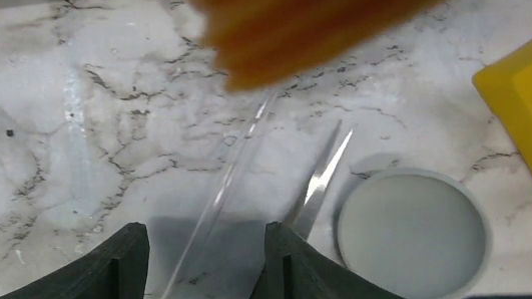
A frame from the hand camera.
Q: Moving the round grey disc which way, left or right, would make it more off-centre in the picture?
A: right
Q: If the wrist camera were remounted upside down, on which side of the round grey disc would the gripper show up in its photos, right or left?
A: right
